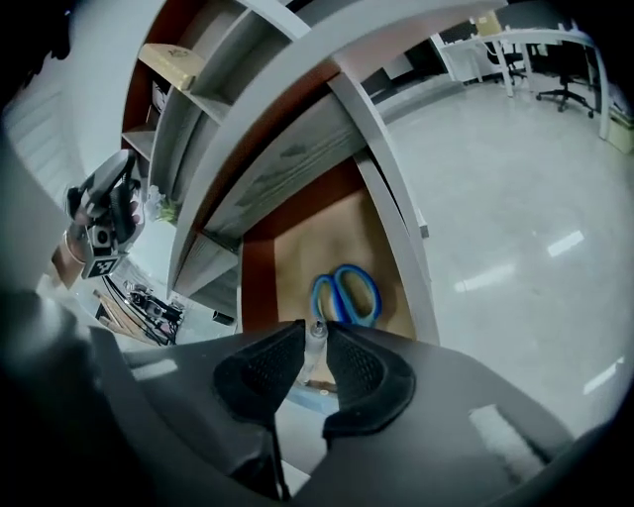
What distance separates the spot at pixel (202, 273) from the camera (cm)? Just the number. -> 25.8
Checking: how far is the spot at pixel (238, 222) from my camera right now (cm)? Just the number. -> 16.1
How far is the spot at pixel (348, 173) away from the spot at pixel (268, 190) (cm)? Just the number. -> 7.8
Which object lies further away from the lens, the spot at pixel (300, 270) or the spot at pixel (268, 190)? -> spot at pixel (300, 270)
How far is the spot at pixel (312, 344) from where the picture was taken (cm)? Just the number. -> 10.2
Q: distance between the spot at pixel (312, 344) and the spot at pixel (193, 274) (cm)? Just the number. -> 31.5
Where along the depth axis is the spot at pixel (193, 274), counting from the camera (cm)? Just the number. -> 27.0
